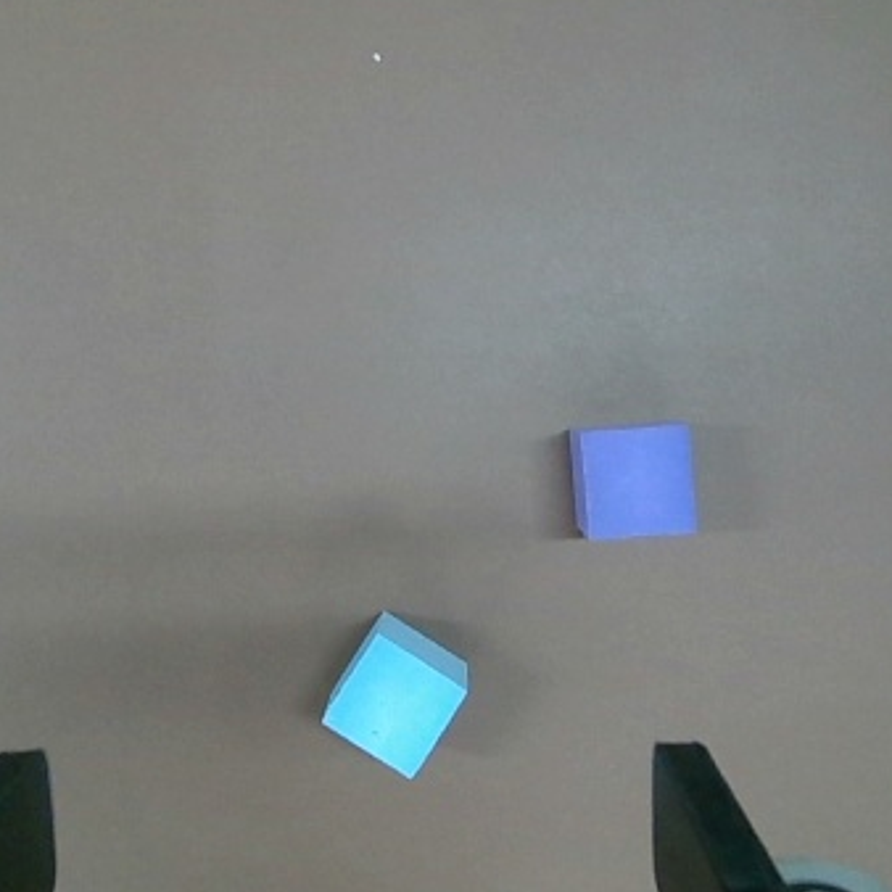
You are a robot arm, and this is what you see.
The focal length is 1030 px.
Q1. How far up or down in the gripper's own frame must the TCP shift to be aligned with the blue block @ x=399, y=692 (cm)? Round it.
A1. 15 cm down

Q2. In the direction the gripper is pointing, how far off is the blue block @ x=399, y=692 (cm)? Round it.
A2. 38 cm

